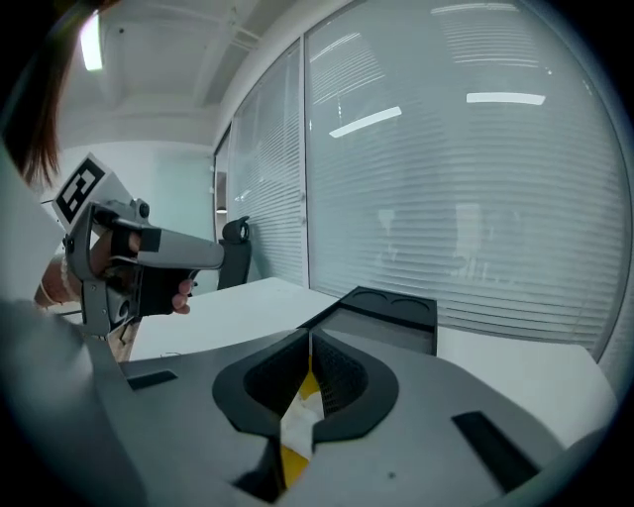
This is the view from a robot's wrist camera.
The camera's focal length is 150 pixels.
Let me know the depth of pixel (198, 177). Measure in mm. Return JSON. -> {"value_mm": 1638}
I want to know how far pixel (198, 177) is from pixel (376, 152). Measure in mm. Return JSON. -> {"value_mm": 2352}
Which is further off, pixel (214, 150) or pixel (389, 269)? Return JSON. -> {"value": "pixel (214, 150)"}
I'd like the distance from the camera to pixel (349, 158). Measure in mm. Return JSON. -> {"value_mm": 426}
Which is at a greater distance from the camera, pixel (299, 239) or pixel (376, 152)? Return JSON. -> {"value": "pixel (299, 239)"}
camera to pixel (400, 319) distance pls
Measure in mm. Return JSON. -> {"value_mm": 239}
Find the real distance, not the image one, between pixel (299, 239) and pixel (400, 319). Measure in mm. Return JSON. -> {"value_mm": 485}
